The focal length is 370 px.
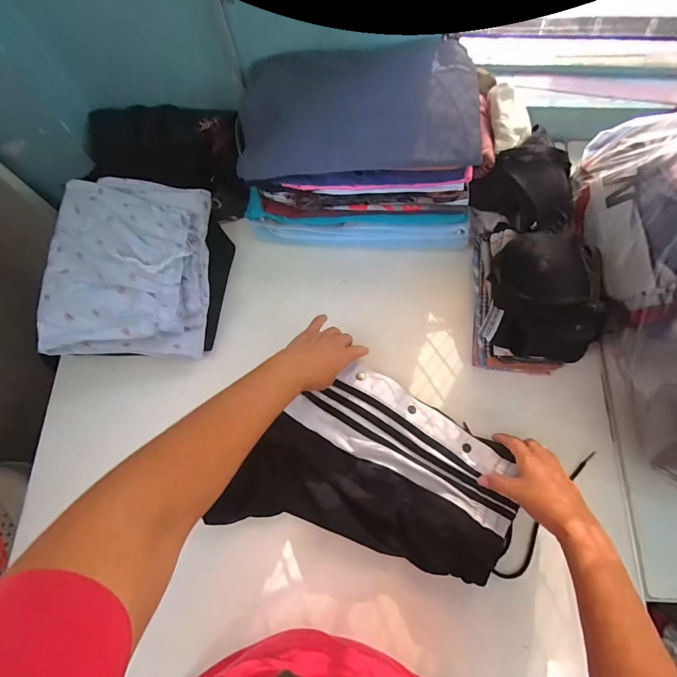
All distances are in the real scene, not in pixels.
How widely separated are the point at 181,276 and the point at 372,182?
11.23 inches

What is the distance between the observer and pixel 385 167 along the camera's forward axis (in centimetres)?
47.9

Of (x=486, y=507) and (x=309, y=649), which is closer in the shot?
(x=309, y=649)

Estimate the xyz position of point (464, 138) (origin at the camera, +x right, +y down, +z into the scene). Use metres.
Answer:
(0.153, -0.245, 0.456)

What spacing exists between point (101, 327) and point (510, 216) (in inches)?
23.46

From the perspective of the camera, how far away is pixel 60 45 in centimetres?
52.1

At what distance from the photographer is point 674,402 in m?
0.385

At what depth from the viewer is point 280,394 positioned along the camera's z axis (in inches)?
14.20

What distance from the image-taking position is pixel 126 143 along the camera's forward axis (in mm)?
581

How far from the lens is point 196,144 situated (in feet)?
1.834

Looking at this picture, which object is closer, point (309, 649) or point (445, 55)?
point (309, 649)

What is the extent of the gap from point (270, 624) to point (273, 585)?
0.040m

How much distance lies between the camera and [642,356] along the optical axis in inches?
17.11

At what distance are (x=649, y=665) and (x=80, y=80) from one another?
0.924 metres

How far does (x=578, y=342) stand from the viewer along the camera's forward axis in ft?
1.445

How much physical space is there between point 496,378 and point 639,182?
28.6cm

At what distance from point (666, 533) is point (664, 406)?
0.184 m

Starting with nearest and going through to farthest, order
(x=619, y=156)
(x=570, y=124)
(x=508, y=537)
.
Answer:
(x=508, y=537), (x=619, y=156), (x=570, y=124)

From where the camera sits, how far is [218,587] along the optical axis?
0.461m

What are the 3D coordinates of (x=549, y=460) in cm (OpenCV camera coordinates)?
(23.6, 13.7, 41.8)

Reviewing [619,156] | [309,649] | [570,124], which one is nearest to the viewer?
[309,649]

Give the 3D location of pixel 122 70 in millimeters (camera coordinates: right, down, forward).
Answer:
(-358, -446, 620)
